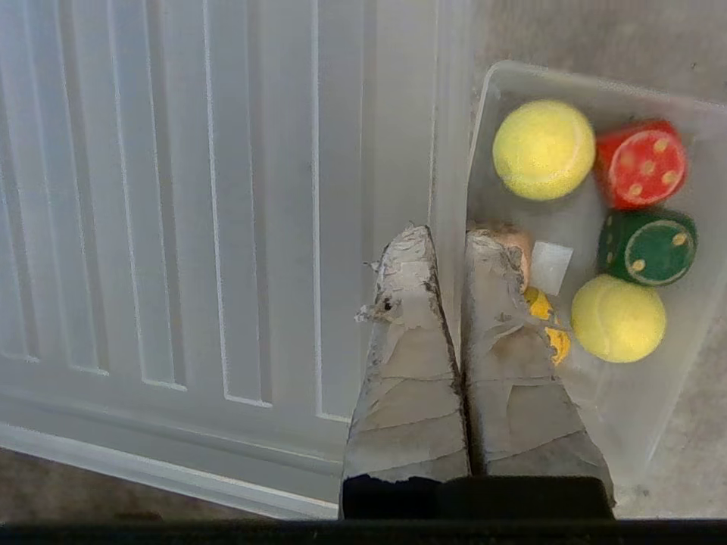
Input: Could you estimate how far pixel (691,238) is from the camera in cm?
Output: 31.0cm.
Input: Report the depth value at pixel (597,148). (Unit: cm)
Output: 31.9cm.
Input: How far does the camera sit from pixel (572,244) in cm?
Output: 37.8cm.
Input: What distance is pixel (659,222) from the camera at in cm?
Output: 30.9cm.
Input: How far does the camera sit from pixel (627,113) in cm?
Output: 29.6cm.
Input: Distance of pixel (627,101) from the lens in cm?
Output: 28.9cm.
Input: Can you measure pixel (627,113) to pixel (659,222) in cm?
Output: 7.6cm.
